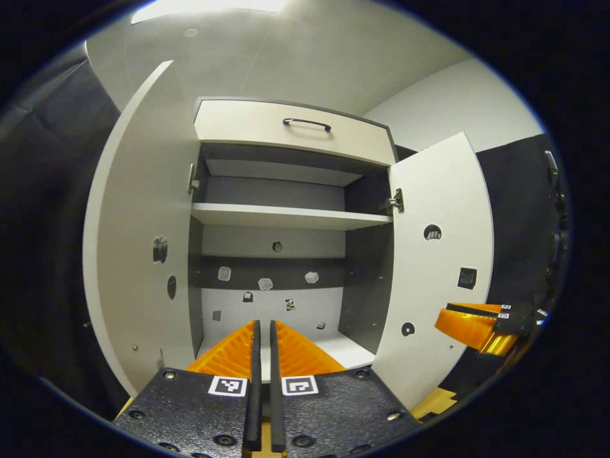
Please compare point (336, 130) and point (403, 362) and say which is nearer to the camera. That would be point (403, 362).
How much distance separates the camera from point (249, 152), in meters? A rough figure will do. Roughly 0.41 m from the viewpoint.
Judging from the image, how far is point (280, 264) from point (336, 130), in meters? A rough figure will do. Best guess: 0.46 m.
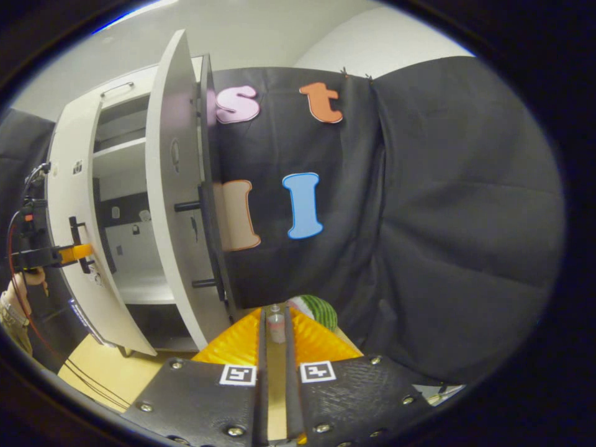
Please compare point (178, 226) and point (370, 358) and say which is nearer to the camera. That would be point (370, 358).
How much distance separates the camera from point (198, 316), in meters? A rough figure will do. Roughly 0.18 m from the viewpoint.
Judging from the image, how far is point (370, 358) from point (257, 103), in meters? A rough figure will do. Best guess: 0.88 m.
